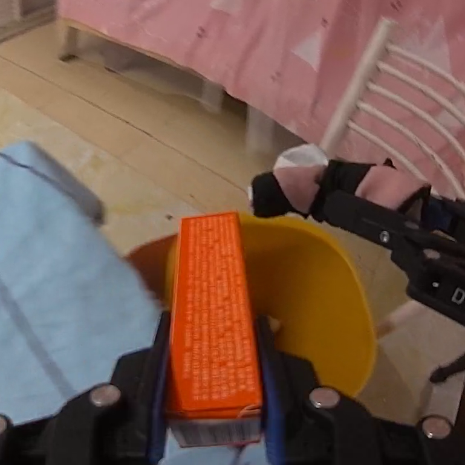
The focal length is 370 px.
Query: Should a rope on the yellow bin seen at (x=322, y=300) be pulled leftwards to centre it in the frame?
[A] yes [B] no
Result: A
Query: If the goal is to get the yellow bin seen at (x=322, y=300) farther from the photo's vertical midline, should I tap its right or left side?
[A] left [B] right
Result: A
